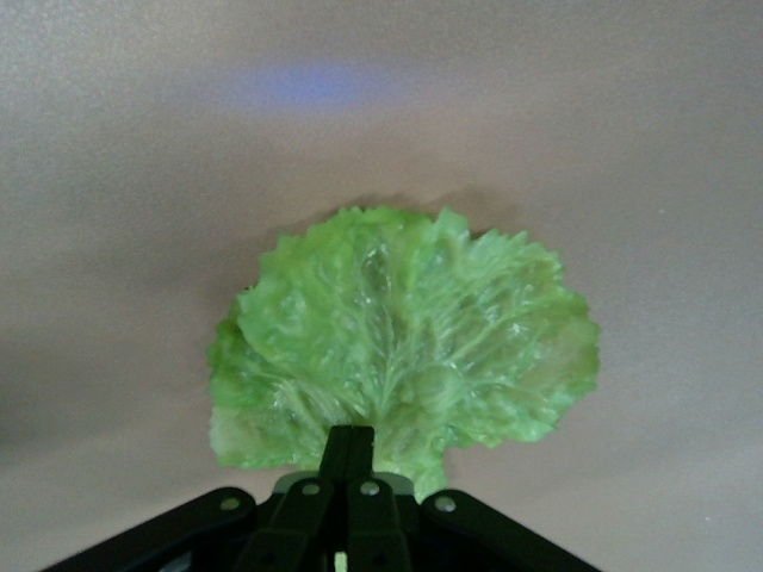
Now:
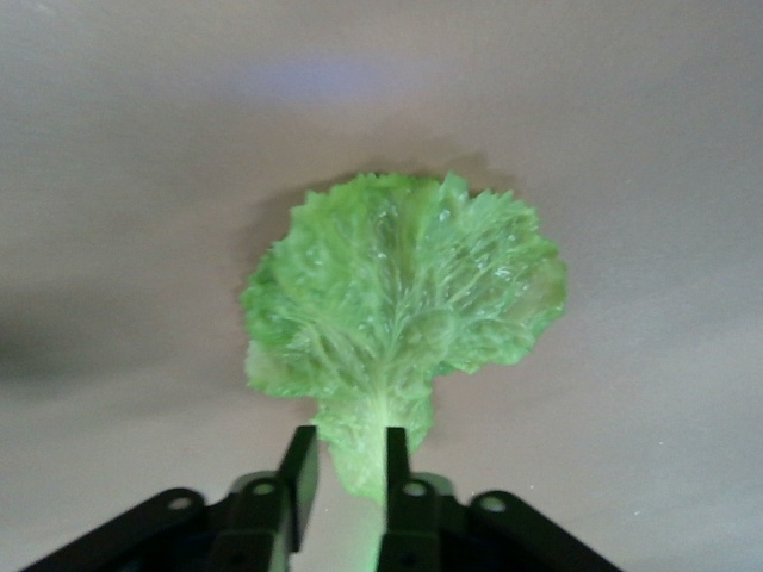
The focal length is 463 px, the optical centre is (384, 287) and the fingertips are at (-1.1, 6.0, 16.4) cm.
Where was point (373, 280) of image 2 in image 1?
[361, 330]
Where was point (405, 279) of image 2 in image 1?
[398, 328]
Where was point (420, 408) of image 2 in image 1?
[429, 479]
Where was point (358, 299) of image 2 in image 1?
[342, 354]
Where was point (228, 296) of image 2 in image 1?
[188, 357]
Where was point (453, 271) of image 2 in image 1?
[456, 322]
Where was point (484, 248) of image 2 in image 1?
[494, 298]
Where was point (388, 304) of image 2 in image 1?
[378, 356]
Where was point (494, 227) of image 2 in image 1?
[505, 273]
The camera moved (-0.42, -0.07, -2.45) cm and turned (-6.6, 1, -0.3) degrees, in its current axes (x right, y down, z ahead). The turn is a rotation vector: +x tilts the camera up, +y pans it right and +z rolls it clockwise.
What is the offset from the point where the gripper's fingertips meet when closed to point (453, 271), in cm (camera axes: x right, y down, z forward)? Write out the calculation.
In image 1: (456, 322)
Lens distortion: small
Corrected for the turn = (456, 322) rotated by (6.6, -1, 0.3) degrees = (448, 269)
Shift in x = 448 − 453 = -5 px, too small to triangulate
Depth by eye ≈ 14.9 cm
Right of the camera = (x − centre x) × depth / focal length = (453 − 384) × 14.9 / 463 = 2.2 cm
Down from the camera = (y − centre y) × depth / focal length = (271 − 287) × 14.9 / 463 = -0.5 cm
Offset = (right, down, depth) − fingertips = (2.2, -0.5, 14.9) − (-1.1, 6.0, 16.4) = (3.3, -6.5, -1.5) cm
Is that point where the fingertips would close? no
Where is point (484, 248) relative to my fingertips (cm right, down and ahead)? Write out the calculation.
In image 1: (494, 298)
Lens distortion: small
Corrected for the turn = (494, 298) rotated by (6.6, -1, 0.3) degrees = (486, 245)
Shift in y = 245 − 248 = -3 px, too small to triangulate
Depth by eye ≈ 15.0 cm
Right of the camera = (x − centre x) × depth / focal length = (484 − 384) × 15.0 / 463 = 3.2 cm
Down from the camera = (y − centre y) × depth / focal length = (248 − 287) × 15.0 / 463 = -1.3 cm
Offset = (right, down, depth) − fingertips = (3.2, -1.3, 15.0) − (-1.1, 6.0, 16.4) = (4.3, -7.3, -1.4) cm
Is that point where the fingertips would close? no
